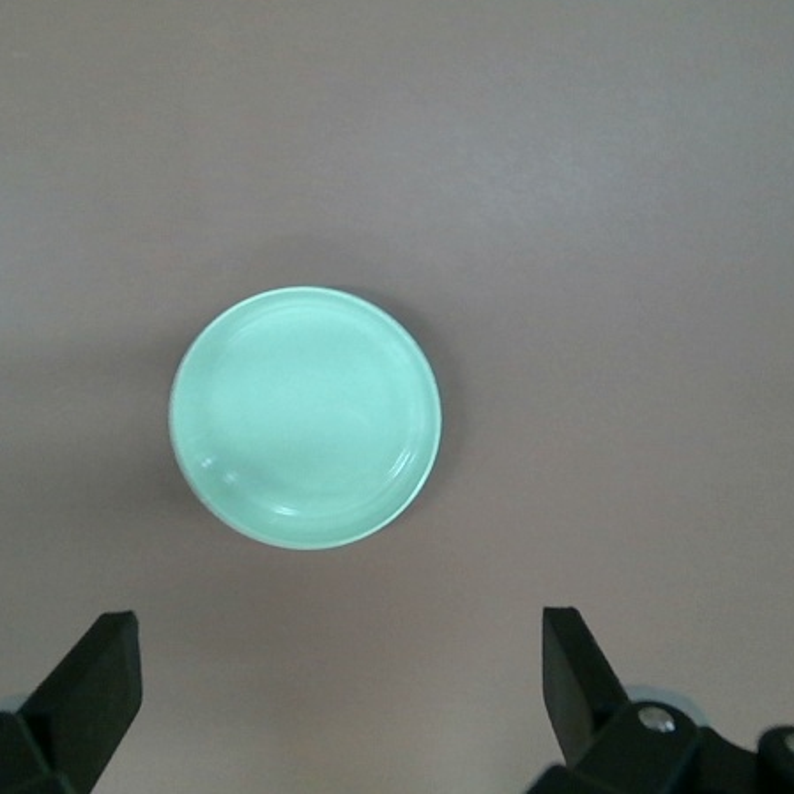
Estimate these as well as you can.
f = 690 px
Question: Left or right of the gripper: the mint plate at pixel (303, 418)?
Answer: left

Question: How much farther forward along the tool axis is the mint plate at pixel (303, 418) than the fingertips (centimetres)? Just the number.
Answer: 36.4

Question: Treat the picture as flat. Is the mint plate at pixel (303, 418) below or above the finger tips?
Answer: above

